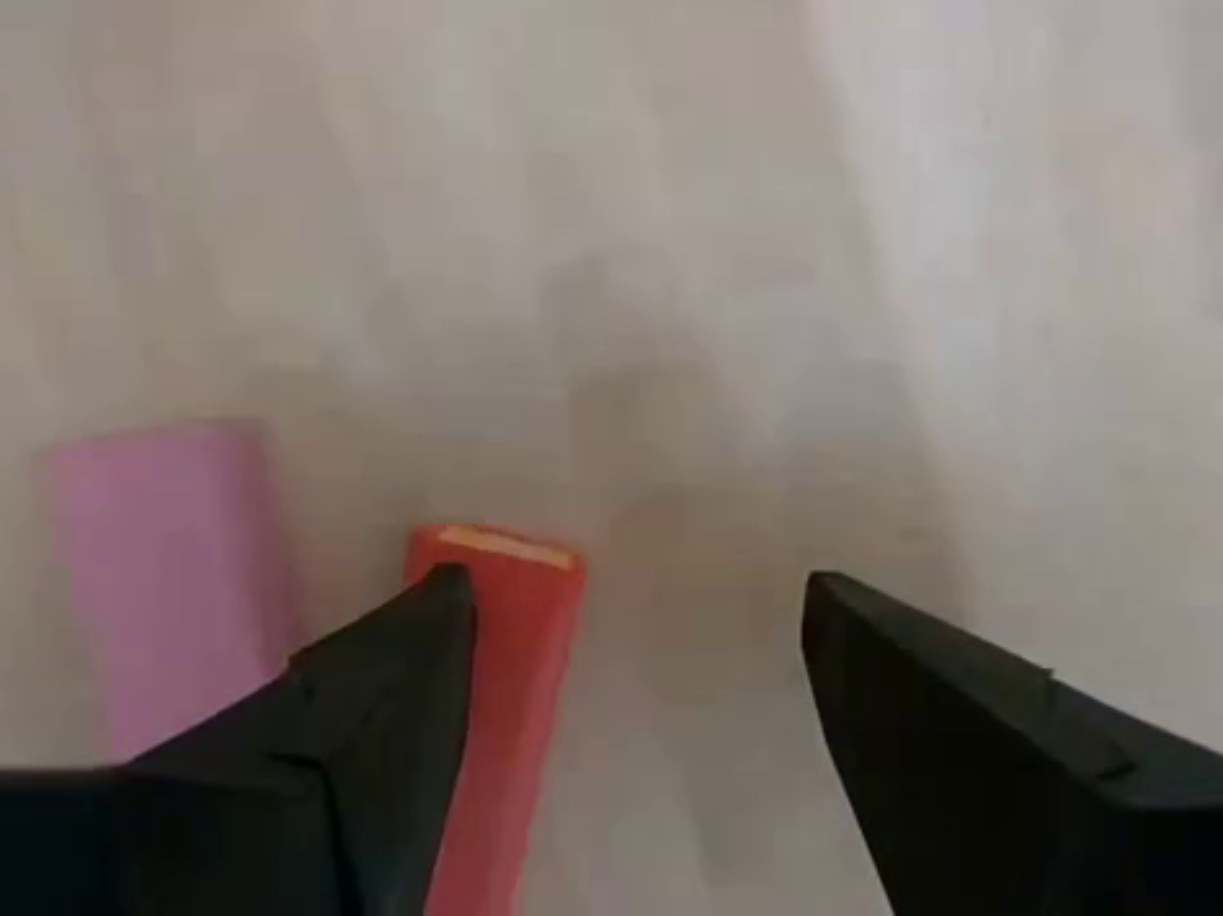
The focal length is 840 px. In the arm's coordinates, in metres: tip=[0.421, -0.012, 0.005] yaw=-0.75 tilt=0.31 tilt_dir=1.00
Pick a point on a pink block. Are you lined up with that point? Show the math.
Pink block: pixel (166, 568)
Spot straight below the gripper: (646, 583)
Gap right in the picture ≈ -0.067 m
Gap up in the picture ≈ 0.003 m
Picture right, in the arm's axes = (cos(yaw), sin(yaw)) = (cos(-0.75), sin(-0.75)) = (0.732, -0.682)
Picture up, in the arm's axes = (-sin(yaw), cos(yaw)) = (0.682, 0.732)
Move = gap right × picture right + gap up × picture up = -0.067 × (0.732, -0.682) + 0.003 × (0.682, 0.732) = (-0.047, 0.048) m
Goal = tip + move = (0.421, -0.012) + (-0.047, 0.048) = (0.374, 0.036) m
Distance to move = √((-0.047)² + 0.048²) = 0.067 m
Lined up (within 0.02 m)? 0.067 ≥ 0.02, so no
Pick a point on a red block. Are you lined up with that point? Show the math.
Red block: pixel (491, 685)
Spot straight below the gripper: (646, 583)
Gap right in the picture ≈ -0.021 m
Gap up in the picture ≈ -0.011 m
Picture right, in the arm's axes = (cos(yaw), sin(yaw)) = (cos(-0.75), sin(-0.75)) = (0.732, -0.682)
Picture up, in the arm's axes = (-sin(yaw), cos(yaw)) = (0.682, 0.732)
Move = gap right × picture right + gap up × picture up = -0.021 × (0.732, -0.682) + (-0.011) × (0.682, 0.732) = (-0.023, 0.006) m
Goal = tip + move = (0.421, -0.012) + (-0.023, 0.006) = (0.398, -0.006) m
Distance to move = √((-0.023)² + 0.006²) = 0.024 m
Lined up (within 0.02 m)? 0.024 ≥ 0.02, so no
